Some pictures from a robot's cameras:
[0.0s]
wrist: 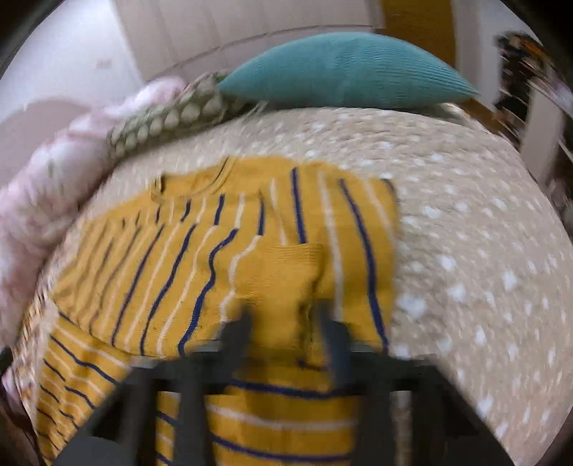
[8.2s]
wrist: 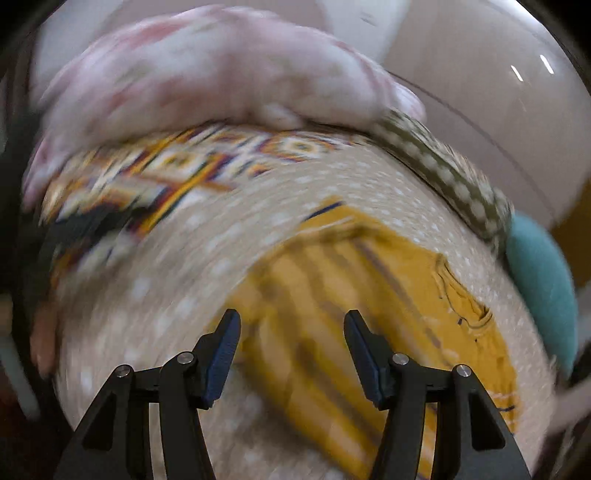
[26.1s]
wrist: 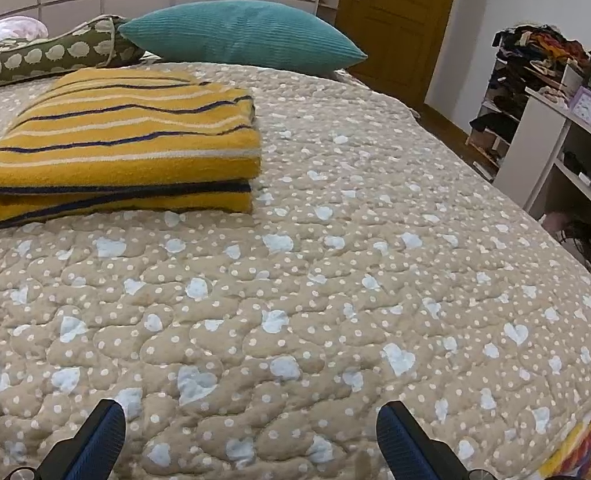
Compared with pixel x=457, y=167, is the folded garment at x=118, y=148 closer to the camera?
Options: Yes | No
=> Yes
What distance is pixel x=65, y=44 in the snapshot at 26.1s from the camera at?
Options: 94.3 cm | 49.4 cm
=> 49.4 cm
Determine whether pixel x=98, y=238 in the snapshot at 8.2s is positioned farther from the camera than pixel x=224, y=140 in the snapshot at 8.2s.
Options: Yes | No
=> No
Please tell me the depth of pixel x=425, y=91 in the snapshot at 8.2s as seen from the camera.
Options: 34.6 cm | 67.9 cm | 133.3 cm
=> 133.3 cm
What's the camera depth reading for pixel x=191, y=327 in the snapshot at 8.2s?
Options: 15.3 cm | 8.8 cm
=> 15.3 cm
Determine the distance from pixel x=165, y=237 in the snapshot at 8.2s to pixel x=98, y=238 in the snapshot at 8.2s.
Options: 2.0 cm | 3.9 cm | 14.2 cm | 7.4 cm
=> 7.4 cm
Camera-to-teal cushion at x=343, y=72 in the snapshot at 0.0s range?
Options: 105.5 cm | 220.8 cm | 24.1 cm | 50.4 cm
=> 24.1 cm
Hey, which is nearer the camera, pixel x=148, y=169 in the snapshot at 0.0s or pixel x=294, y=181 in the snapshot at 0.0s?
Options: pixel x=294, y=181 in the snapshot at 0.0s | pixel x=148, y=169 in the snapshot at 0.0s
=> pixel x=294, y=181 in the snapshot at 0.0s
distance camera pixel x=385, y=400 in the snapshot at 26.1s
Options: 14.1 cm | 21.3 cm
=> 14.1 cm
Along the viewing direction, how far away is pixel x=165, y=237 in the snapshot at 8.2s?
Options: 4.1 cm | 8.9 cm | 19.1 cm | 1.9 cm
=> 19.1 cm
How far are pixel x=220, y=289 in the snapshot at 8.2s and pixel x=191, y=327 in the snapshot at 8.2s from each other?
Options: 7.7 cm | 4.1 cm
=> 4.1 cm
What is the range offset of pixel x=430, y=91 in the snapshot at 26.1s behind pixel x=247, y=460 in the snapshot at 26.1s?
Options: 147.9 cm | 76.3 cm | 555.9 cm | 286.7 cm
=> 286.7 cm
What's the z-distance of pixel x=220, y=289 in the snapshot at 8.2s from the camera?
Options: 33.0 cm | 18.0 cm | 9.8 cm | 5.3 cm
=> 18.0 cm
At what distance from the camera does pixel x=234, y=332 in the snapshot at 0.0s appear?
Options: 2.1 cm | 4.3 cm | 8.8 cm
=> 8.8 cm
